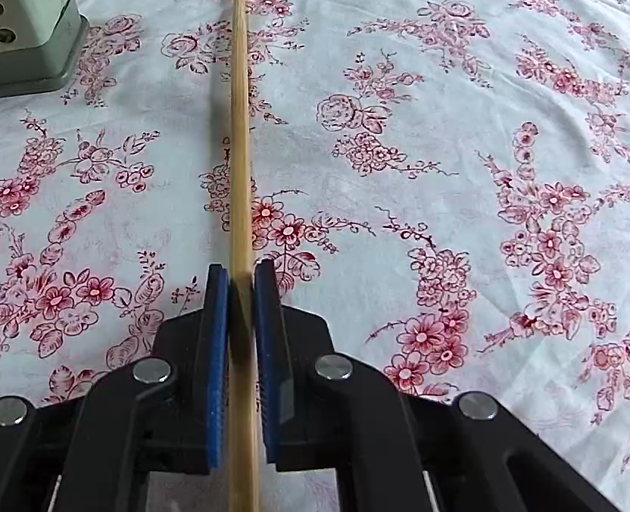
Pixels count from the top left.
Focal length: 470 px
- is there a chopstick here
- Yes.
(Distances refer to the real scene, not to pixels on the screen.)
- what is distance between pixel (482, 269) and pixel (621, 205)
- 2.8 inches.
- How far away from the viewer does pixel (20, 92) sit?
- 6.4 inches.
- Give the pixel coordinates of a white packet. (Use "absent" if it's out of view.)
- absent
